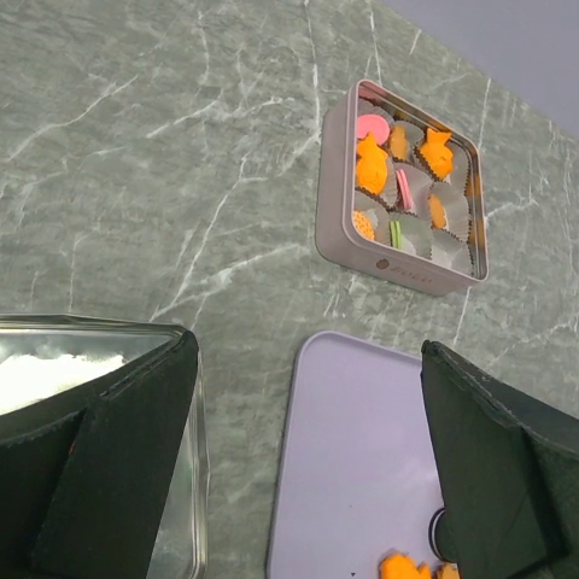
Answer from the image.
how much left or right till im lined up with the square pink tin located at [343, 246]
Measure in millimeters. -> 18 millimeters right
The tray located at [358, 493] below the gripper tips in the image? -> yes
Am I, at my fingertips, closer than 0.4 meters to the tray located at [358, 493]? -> yes
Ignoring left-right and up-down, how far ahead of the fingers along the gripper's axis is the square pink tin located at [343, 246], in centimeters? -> 22.6 centimeters
